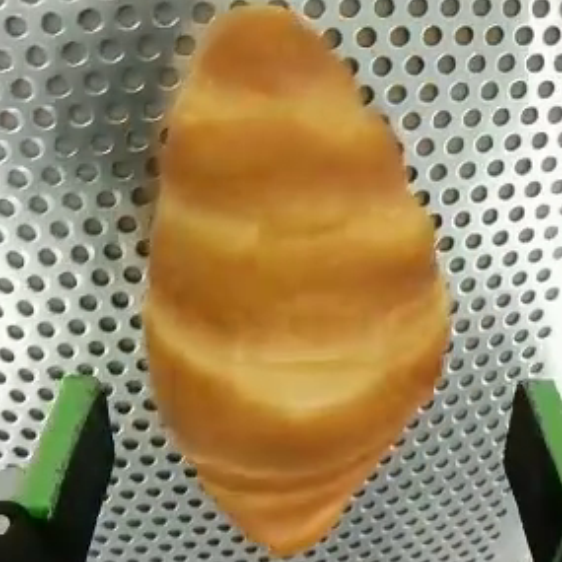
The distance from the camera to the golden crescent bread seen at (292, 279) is 5 inches.
